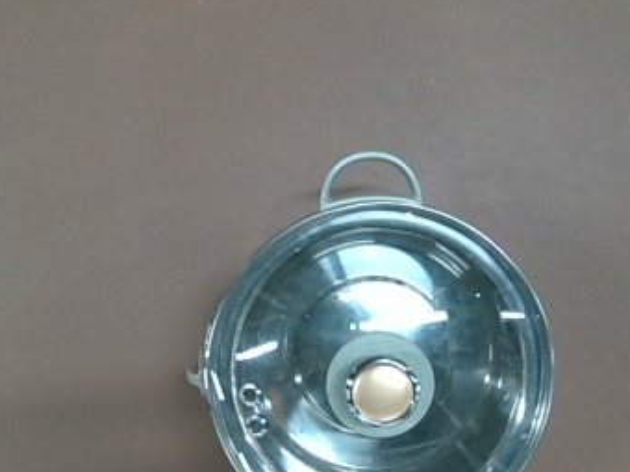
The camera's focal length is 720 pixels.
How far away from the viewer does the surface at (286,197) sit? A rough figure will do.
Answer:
63 cm.
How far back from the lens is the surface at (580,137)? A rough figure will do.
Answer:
62 cm.
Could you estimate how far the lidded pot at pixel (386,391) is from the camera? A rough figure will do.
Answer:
44 cm.
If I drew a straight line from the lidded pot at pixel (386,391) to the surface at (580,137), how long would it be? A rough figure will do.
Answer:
32 cm.
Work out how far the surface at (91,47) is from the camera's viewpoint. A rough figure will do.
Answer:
64 cm.
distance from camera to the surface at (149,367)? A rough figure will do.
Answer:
63 cm.
